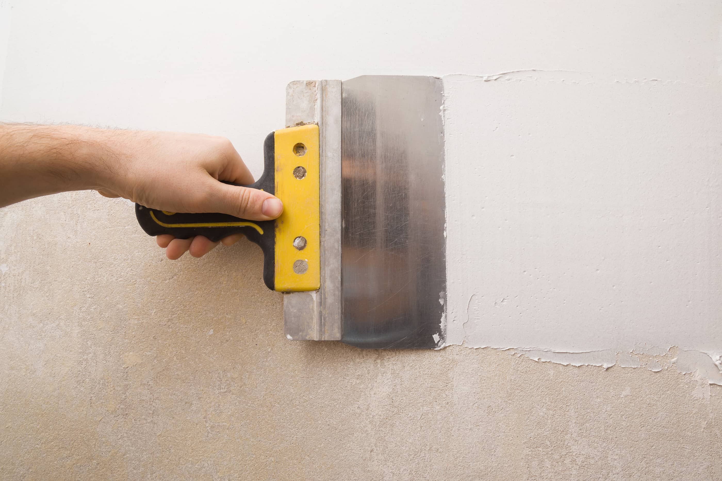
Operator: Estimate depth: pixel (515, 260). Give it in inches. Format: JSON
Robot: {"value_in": 17.0}
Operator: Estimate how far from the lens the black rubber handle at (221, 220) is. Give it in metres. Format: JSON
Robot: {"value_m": 0.401}
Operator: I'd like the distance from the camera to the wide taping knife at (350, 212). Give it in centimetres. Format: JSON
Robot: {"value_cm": 41.7}
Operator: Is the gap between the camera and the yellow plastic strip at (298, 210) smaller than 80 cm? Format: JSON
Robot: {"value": true}
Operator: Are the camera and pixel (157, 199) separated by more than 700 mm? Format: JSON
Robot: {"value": false}
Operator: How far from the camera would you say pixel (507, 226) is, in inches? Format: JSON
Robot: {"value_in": 17.0}
